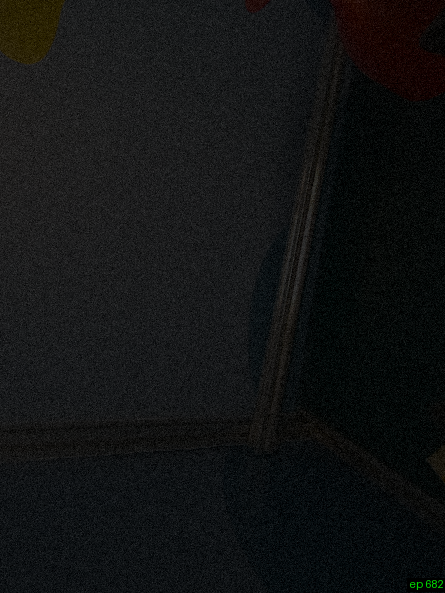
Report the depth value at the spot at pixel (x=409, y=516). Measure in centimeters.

46.8

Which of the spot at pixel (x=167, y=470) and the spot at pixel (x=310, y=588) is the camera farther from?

spot at pixel (x=167, y=470)

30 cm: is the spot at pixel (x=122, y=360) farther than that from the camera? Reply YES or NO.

YES

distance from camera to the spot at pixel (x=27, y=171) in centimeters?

43.6

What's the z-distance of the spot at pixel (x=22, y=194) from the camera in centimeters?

43.9

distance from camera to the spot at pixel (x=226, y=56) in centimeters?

51.0

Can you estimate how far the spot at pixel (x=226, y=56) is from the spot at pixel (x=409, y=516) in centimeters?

69.7

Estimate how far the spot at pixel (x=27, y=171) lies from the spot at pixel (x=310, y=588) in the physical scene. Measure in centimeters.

54.0

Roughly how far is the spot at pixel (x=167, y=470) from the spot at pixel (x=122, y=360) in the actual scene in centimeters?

15.6

